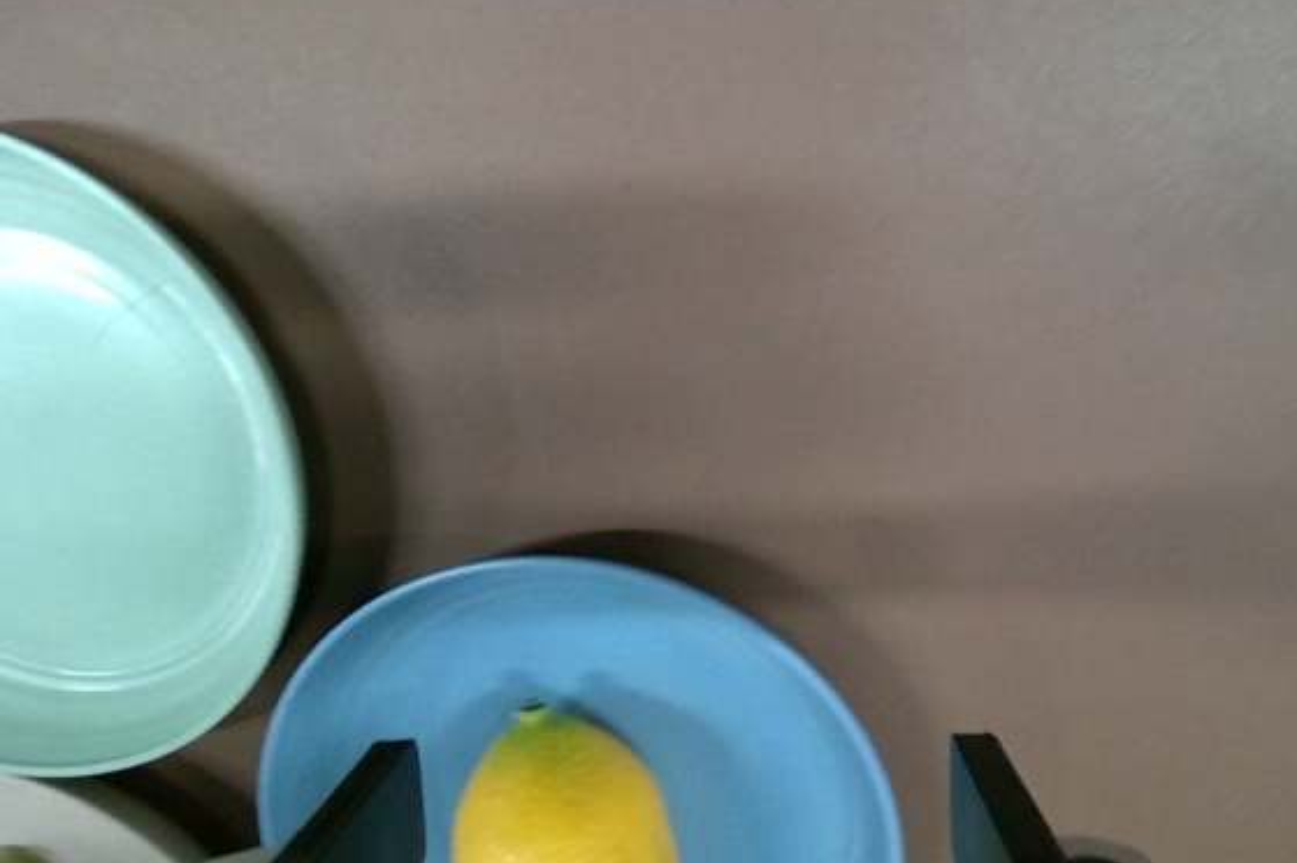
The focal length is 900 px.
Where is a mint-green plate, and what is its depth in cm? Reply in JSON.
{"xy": [151, 476], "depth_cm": 27.3}
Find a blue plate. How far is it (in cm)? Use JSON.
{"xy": [776, 789], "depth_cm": 28.0}
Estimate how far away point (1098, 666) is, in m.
0.268
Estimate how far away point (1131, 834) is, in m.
0.282
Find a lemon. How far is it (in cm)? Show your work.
Pixel: (564, 845)
Opposite edges: (453, 838), (671, 838)
Size in the image = 671 - 453 = 218 px
Real size ≈ 6.2 cm
Distance from the camera = focal length × real size / size in the image = 900 × 6.2 / 218 = 25.6 cm
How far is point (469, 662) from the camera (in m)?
0.279
